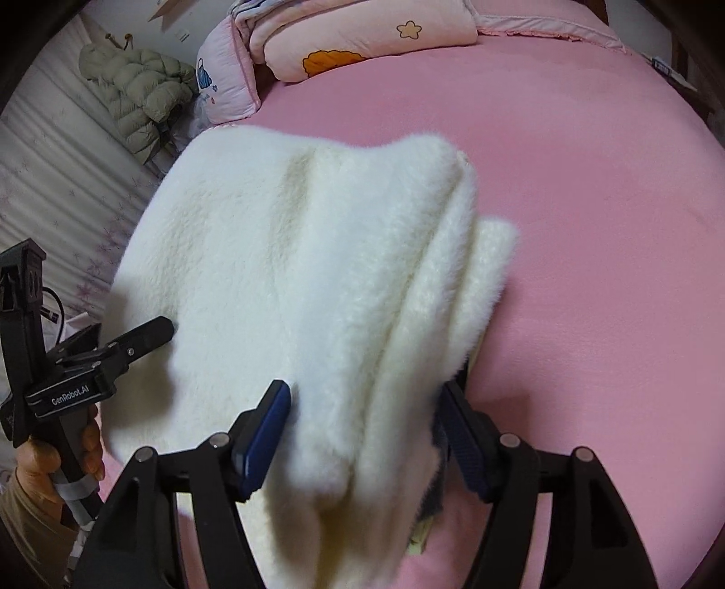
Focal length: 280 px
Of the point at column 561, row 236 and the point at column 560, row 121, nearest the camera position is the point at column 561, row 236.
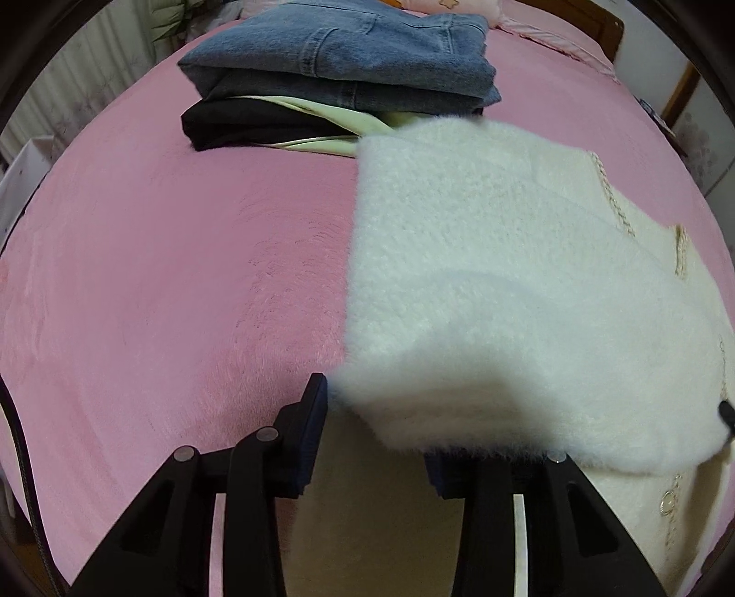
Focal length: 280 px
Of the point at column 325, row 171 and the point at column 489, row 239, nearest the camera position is the point at column 489, row 239.
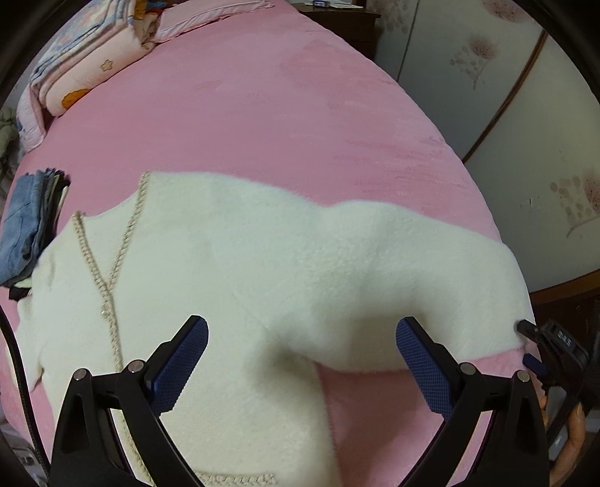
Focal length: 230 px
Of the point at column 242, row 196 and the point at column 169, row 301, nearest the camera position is the point at column 169, row 301.
